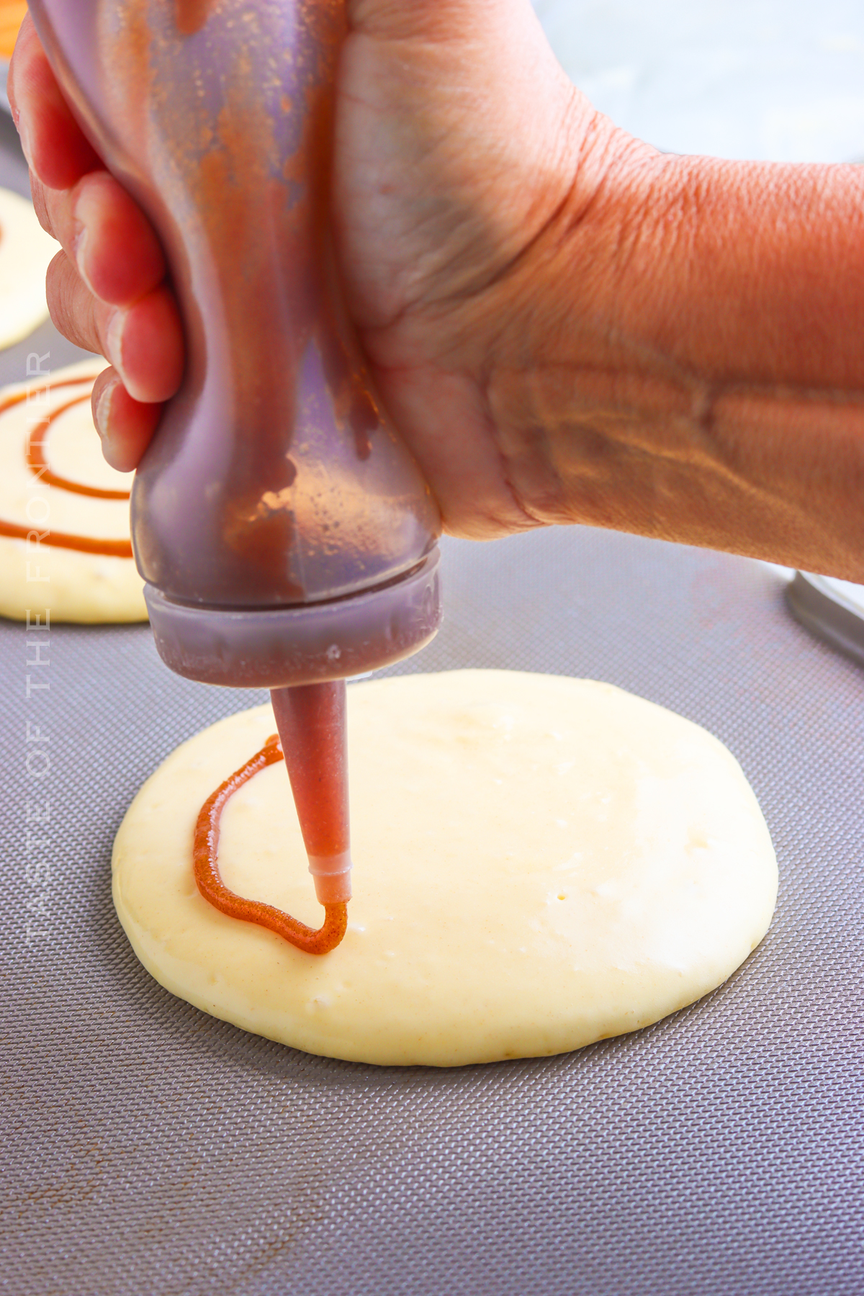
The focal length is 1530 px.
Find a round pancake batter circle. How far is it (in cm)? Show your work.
Location: (465, 873)
Edge pixels: (118, 898), (771, 847)
Size in pixels = √((771 - 118)² + (898 - 847)²) = 655 px
Actual size ≈ 13.7 cm
Distance = focal length × actual size / size in pixels = 1530 × 13.7 / 655 = 32.0 cm
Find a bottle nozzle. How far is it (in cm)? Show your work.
Location: (317, 777)
Edge pixels: (307, 685), (335, 902)
Size in pixels = √((335 - 307)² + (902 - 685)²) = 219 px
Actual size ≈ 3.4 cm
Distance = focal length × actual size / size in pixels = 1530 × 3.4 / 219 = 23.8 cm
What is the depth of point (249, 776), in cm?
35.1
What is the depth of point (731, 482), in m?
0.236
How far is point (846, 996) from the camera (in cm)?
30.4
